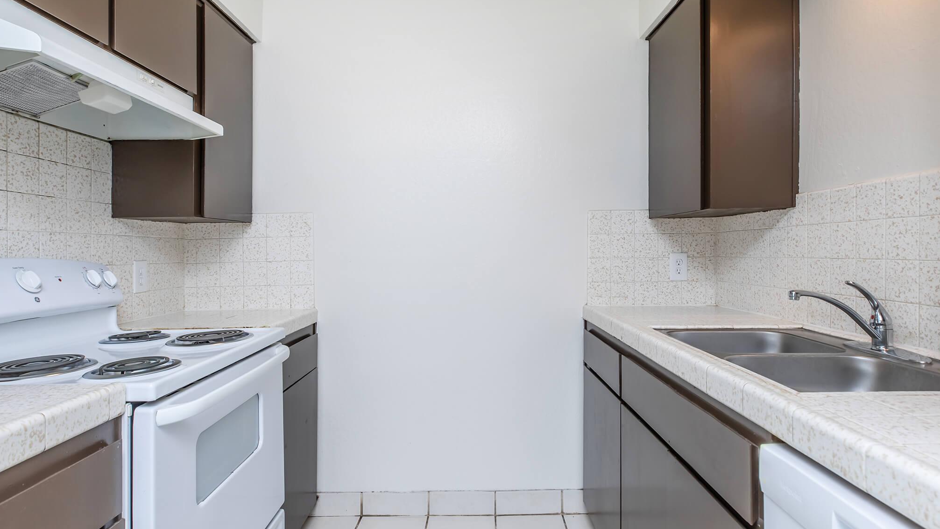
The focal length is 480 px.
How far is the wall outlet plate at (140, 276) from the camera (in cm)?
185.2
